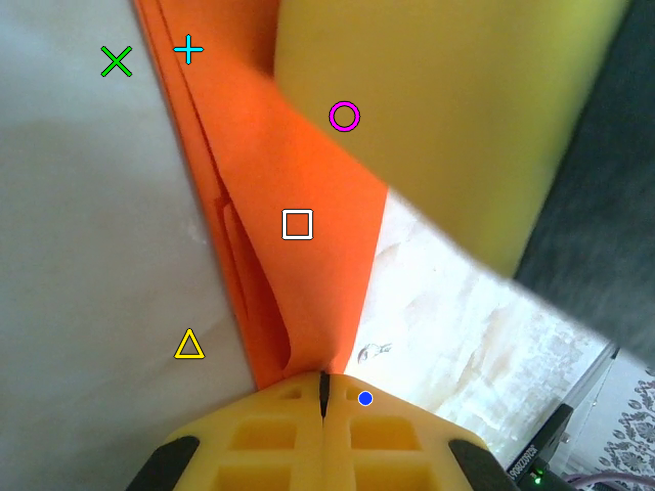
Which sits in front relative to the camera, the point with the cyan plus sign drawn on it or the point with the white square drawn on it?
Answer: The point with the cyan plus sign drawn on it
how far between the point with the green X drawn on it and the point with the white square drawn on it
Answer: 36 millimetres
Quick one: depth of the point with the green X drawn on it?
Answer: 46 millimetres
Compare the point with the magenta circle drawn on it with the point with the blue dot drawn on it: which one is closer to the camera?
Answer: The point with the magenta circle drawn on it
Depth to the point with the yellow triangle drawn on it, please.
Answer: 67 millimetres
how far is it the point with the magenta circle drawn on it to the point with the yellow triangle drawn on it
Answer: 45 millimetres
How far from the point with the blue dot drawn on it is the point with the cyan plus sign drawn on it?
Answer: 66 millimetres
